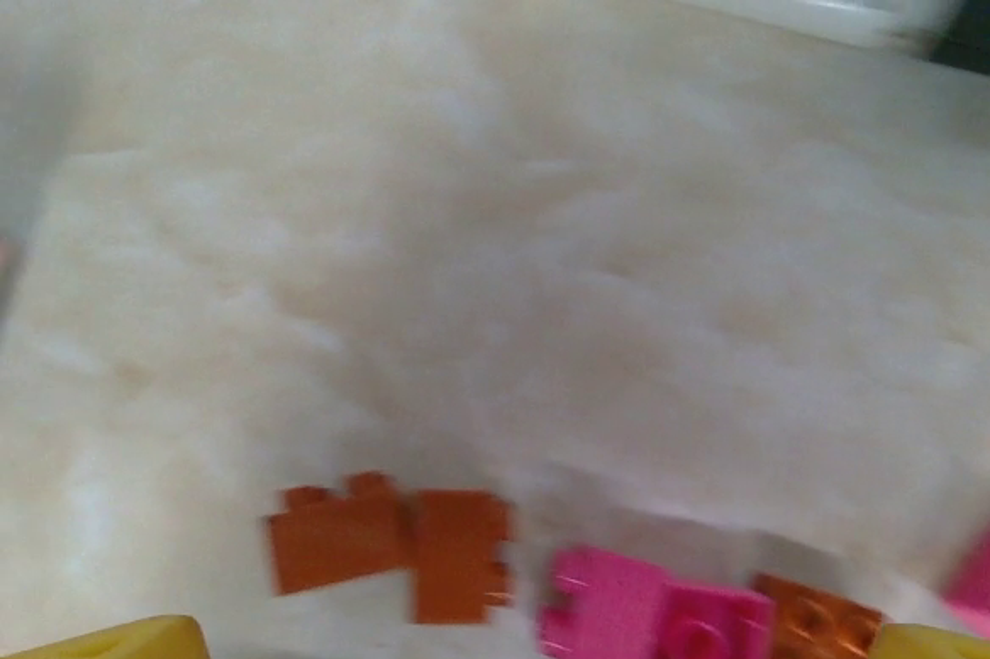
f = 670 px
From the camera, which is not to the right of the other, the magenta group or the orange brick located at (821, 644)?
the magenta group
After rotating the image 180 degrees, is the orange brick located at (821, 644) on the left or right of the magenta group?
left
